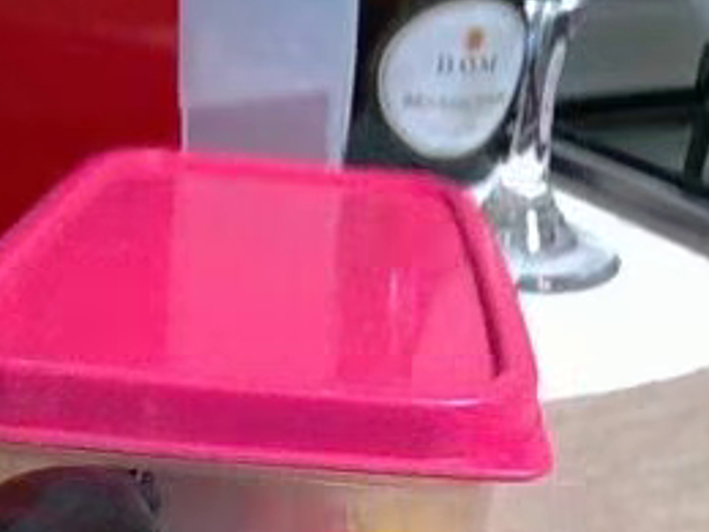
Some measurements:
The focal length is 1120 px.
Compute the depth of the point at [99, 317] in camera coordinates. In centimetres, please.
13.3 centimetres
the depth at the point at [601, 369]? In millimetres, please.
283 millimetres
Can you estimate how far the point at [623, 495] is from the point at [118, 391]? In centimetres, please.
13.8 centimetres
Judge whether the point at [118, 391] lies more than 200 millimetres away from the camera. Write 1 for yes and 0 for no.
0
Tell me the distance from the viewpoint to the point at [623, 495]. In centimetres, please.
22.3 centimetres
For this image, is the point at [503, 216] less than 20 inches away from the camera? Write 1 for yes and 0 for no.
1
